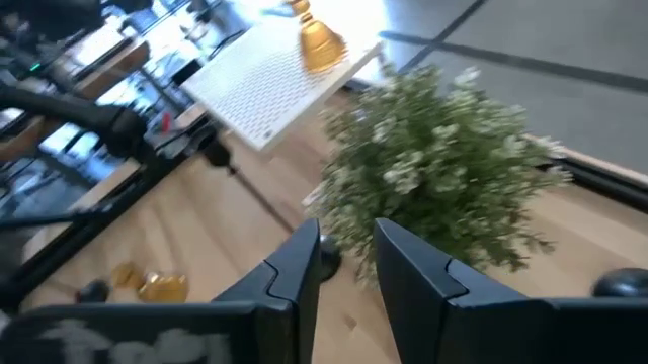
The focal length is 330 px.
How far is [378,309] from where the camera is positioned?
0.362 metres

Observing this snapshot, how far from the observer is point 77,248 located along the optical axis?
0.663 metres

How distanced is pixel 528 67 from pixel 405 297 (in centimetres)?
190.4

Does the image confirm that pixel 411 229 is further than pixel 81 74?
No

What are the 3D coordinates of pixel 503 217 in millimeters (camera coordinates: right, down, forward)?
(123, 25, 223)

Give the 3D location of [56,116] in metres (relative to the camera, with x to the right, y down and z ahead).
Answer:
(-0.493, -0.119, 0.604)

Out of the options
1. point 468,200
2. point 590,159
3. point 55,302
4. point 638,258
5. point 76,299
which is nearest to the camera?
point 468,200

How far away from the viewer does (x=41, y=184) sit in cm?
173.4

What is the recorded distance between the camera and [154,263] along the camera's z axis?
551 millimetres

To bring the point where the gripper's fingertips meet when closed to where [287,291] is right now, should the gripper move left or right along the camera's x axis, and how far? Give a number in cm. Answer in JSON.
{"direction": "left", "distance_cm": 1.7}

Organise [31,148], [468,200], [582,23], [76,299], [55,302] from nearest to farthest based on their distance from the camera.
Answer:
[468,200], [76,299], [55,302], [31,148], [582,23]

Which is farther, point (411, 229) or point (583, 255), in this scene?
point (583, 255)

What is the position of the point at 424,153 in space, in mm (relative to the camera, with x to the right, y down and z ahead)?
(65, -18, 209)

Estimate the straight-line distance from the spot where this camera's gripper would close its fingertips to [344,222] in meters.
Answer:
0.133

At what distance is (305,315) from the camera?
0.223 feet

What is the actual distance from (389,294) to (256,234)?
1.403ft

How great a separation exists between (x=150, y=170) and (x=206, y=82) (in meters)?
0.248

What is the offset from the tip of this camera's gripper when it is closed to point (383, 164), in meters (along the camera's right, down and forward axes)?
(0.031, -0.030, 0.117)

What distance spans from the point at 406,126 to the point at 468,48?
1.949 meters

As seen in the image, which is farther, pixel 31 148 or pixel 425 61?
pixel 425 61

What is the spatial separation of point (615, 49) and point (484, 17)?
2.388ft

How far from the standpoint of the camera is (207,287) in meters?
0.475

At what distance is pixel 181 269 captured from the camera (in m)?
0.518

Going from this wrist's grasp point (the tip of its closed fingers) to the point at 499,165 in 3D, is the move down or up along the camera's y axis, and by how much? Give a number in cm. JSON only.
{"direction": "up", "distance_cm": 2.9}

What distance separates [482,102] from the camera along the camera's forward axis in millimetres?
229

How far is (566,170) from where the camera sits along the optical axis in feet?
1.167

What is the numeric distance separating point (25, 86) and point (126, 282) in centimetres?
46.1
